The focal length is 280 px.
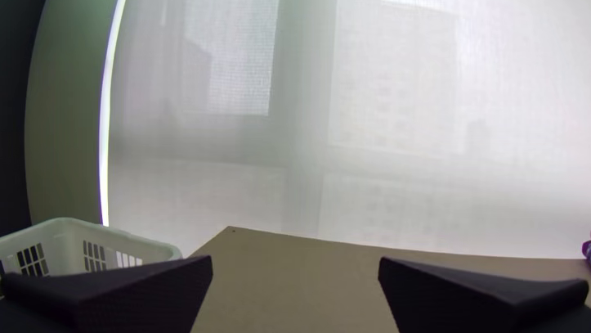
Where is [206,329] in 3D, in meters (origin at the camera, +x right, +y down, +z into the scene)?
(-0.097, 0.174, 0.257)

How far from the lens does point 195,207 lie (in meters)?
0.625

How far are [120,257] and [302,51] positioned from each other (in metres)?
0.574

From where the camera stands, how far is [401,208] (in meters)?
0.555

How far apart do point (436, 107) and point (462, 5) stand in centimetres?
27.3

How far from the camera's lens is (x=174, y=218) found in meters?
0.638

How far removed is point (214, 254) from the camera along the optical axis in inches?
17.58

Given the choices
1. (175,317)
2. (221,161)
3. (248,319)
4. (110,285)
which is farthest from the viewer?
(221,161)

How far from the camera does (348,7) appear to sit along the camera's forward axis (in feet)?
1.754

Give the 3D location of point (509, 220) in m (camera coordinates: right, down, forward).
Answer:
(0.505, 0.113, 0.514)

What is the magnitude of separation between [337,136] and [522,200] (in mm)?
476

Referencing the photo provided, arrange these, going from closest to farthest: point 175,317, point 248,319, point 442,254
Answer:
point 175,317
point 248,319
point 442,254

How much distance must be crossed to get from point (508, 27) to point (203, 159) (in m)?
0.802

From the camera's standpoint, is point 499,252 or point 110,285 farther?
point 499,252

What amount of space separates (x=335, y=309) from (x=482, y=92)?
0.536 metres

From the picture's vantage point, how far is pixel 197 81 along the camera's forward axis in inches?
23.54

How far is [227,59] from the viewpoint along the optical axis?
58.3cm

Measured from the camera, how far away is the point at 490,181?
1.703 ft

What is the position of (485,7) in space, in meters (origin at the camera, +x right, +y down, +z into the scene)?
(0.449, -0.393, 0.479)

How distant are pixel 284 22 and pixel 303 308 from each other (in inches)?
21.49

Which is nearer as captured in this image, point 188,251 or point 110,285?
point 110,285

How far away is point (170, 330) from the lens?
0.067 meters
